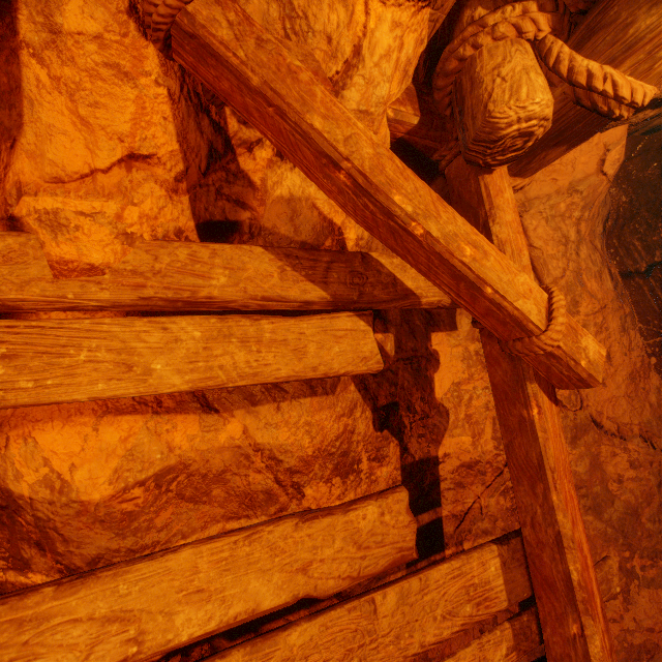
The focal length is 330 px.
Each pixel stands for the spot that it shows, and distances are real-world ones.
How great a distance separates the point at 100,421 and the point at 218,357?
45 centimetres

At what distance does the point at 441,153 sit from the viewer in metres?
1.58

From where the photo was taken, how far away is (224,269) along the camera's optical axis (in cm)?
119

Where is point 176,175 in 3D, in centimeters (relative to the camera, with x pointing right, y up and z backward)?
(-53, 54, -114)

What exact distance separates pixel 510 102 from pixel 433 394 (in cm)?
144

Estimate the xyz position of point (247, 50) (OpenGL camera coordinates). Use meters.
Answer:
(-0.23, 0.79, -0.93)

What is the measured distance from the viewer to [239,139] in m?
1.34

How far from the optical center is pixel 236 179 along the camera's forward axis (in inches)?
54.8

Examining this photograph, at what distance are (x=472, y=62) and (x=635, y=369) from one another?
104 inches

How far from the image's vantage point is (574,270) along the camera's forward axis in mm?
2408

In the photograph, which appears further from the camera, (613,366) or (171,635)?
(613,366)

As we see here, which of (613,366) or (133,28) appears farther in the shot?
(613,366)

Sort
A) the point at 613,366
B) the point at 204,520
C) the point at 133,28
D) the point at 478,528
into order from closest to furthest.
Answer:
the point at 133,28
the point at 204,520
the point at 478,528
the point at 613,366

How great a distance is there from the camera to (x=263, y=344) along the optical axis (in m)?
1.18

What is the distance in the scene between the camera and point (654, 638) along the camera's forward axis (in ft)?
6.77

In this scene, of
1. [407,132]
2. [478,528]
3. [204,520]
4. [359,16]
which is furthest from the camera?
[478,528]

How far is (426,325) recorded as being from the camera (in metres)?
2.02

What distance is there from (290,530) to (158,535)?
516 mm

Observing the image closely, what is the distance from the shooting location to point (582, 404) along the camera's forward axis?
2.36 m

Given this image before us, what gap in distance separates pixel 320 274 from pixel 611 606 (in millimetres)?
2815

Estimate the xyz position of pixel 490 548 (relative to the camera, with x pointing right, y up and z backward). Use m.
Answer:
(0.67, -0.91, -1.38)

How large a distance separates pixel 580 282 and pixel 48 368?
3.04m

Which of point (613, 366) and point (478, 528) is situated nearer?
point (478, 528)
